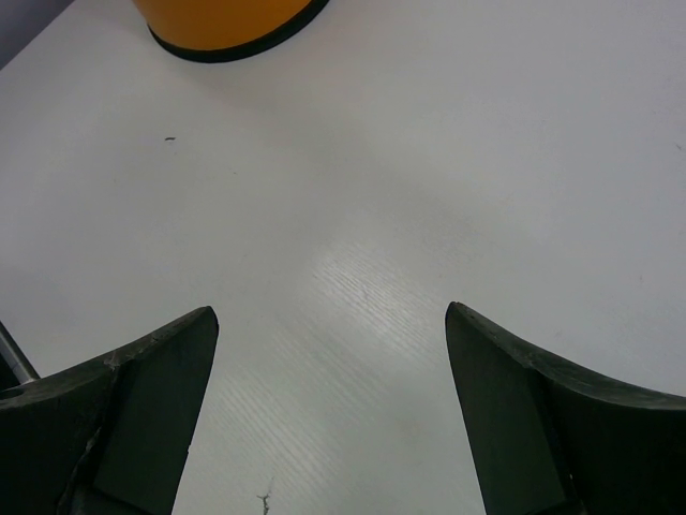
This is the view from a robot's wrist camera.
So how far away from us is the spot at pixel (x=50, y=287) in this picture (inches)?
About 14.9 inches from the camera.
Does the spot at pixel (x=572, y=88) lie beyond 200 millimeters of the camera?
Yes
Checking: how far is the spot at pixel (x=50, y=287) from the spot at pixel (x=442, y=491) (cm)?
The distance is about 36.6 centimeters.
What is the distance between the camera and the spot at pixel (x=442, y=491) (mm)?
I'd estimate 261 millimeters.
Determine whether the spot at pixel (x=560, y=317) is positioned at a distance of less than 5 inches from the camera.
No
